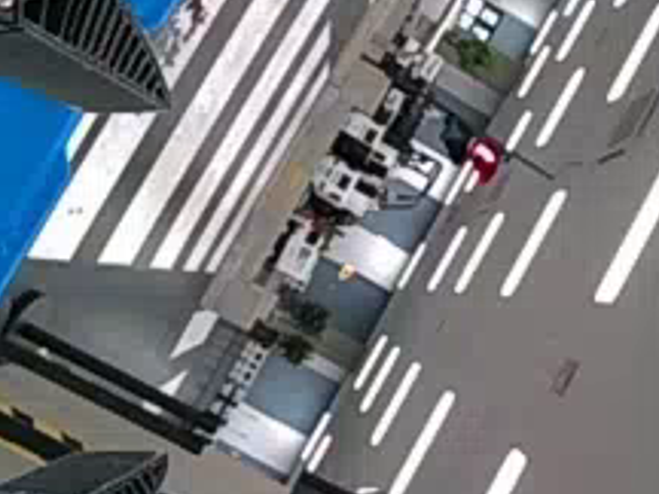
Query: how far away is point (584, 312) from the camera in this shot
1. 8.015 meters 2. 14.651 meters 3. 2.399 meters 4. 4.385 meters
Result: 4.
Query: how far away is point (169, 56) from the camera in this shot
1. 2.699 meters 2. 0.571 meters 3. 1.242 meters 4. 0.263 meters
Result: 1.
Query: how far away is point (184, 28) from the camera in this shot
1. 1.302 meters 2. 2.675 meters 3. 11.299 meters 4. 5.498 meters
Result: 2.
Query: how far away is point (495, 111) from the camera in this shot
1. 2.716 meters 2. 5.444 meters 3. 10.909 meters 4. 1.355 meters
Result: 3.
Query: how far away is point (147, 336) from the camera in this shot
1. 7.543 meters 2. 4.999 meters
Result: 2.
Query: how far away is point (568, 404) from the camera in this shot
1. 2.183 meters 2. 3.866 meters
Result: 2.
